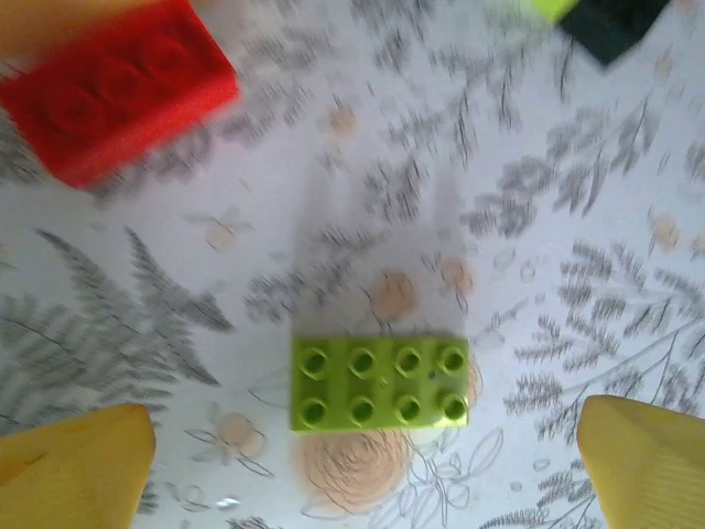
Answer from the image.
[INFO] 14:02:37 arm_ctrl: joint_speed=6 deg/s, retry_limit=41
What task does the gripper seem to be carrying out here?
Picking up a toy brick
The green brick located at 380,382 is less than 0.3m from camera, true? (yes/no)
Yes
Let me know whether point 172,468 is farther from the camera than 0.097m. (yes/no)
Yes
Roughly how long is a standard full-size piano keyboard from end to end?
A standard 88-key piano keyboard is about 1.2 metres long.
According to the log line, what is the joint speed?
The joint speed is 6 deg/s.
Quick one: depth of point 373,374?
Point 373,374 lies at roughly 0.147m from the camera.
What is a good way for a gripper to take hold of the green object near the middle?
Line the fingers up with its two short ends and squeeze gently.
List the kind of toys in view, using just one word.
Bricks
